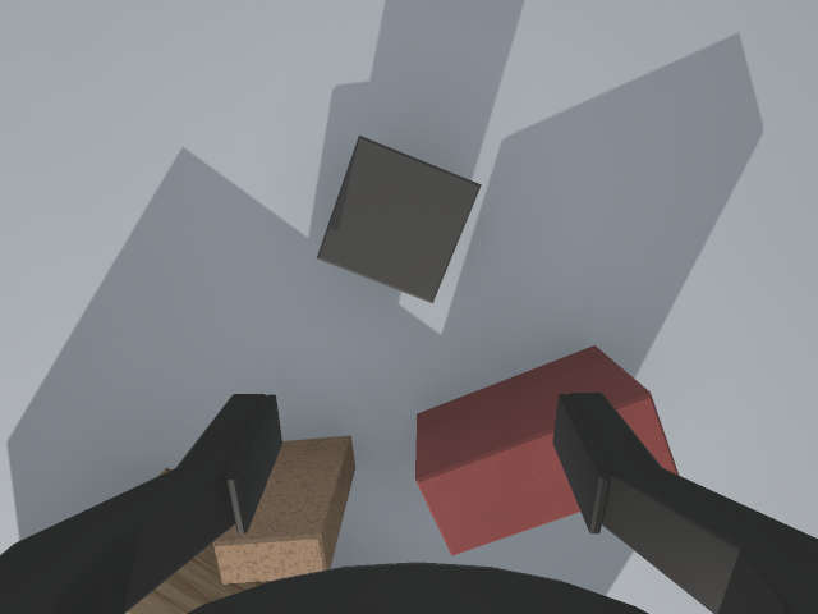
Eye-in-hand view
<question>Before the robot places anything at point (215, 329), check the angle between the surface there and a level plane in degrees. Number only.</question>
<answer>0</answer>
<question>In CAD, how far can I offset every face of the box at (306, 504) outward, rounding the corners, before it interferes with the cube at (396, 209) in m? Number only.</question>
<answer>0.062</answer>
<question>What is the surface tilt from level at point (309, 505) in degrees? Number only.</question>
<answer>90</answer>
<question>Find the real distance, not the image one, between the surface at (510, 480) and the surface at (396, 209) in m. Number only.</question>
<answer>0.078</answer>
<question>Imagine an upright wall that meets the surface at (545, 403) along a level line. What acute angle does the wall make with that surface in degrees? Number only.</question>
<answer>0</answer>
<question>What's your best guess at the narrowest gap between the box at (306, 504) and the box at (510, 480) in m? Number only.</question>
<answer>0.025</answer>
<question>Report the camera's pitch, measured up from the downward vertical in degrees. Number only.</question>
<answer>13</answer>
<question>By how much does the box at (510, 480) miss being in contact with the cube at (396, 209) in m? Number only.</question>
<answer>0.041</answer>
